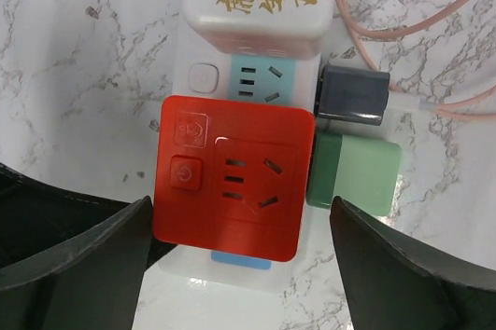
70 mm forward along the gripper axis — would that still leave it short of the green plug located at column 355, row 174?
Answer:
no
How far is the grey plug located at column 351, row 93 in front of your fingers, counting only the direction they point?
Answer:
approximately 2.5 in
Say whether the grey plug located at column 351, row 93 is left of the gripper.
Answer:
no
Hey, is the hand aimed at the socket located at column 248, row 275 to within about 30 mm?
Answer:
no
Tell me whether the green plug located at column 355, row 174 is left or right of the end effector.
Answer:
right
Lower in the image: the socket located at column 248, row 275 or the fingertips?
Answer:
the socket located at column 248, row 275
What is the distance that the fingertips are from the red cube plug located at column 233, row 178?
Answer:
approximately 0.6 in
